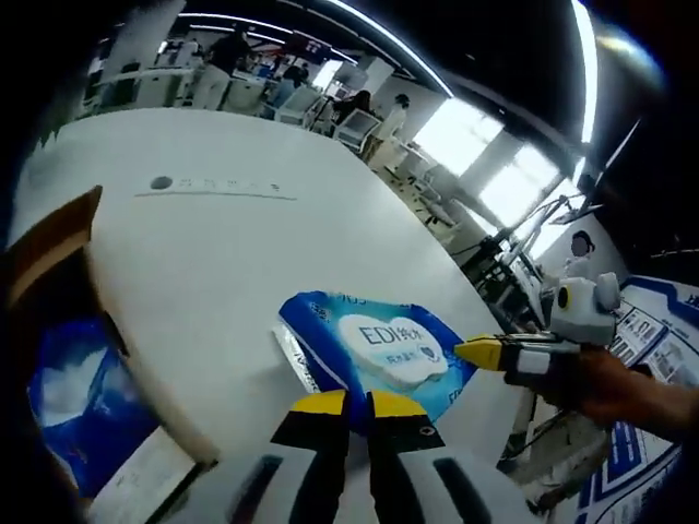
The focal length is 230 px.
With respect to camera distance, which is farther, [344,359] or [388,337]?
[388,337]

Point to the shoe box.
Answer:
(67, 326)

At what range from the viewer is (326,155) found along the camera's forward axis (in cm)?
65.5

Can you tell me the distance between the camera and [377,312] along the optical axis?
173mm

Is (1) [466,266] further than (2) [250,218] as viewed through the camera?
Yes

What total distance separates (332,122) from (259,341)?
2899 millimetres

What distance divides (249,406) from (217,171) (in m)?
0.377

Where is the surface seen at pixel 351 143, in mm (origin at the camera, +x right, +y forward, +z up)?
(-107, 2455, 1728)

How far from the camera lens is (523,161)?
275.5 centimetres

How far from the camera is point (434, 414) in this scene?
131 mm

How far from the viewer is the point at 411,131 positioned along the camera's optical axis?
3841 millimetres

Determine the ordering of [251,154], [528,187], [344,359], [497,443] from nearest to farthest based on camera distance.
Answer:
1. [344,359]
2. [497,443]
3. [251,154]
4. [528,187]

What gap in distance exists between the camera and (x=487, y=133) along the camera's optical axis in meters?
3.020

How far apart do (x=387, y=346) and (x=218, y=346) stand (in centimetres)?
14.4

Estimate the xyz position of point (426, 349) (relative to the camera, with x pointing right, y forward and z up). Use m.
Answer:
(0.052, 0.170, -0.052)

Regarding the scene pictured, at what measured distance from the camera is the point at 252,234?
0.909 feet

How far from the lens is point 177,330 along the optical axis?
6.01 inches

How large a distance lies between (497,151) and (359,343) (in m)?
4.450

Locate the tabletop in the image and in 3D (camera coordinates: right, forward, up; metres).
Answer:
[220, 251], at (-0.162, 0.230, 0.038)
